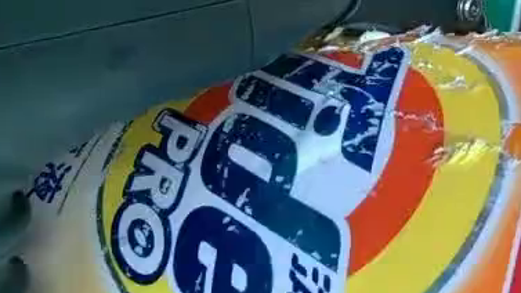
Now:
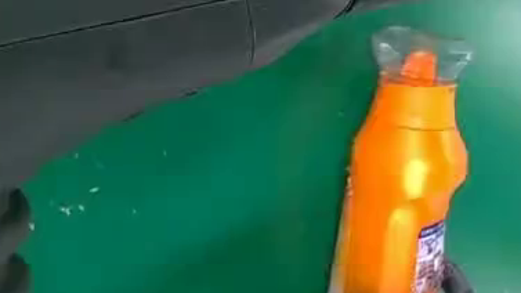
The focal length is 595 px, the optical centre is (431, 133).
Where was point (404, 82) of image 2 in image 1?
out of view
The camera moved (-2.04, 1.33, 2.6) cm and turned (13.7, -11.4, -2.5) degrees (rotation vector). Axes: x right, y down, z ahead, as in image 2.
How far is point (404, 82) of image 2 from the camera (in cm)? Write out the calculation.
Match in image 1: out of view, so can't triangulate
Depth: about 36.3 cm
